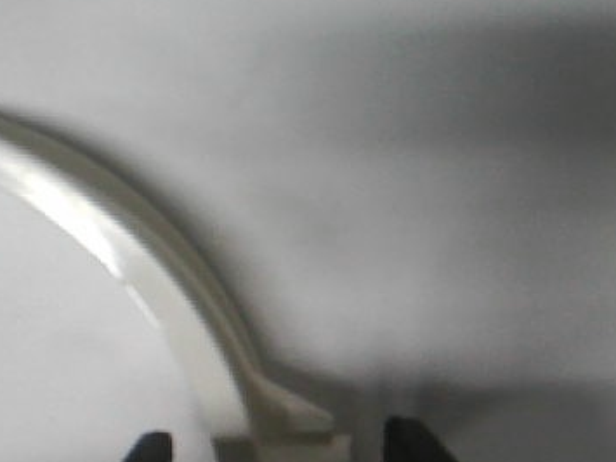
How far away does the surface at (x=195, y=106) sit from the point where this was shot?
12.8 centimetres.
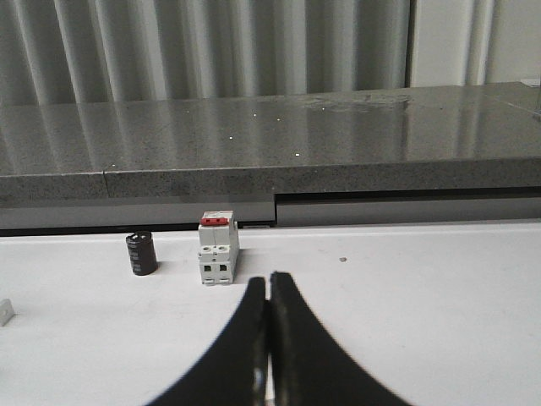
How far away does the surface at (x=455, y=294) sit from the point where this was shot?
42.9 centimetres.
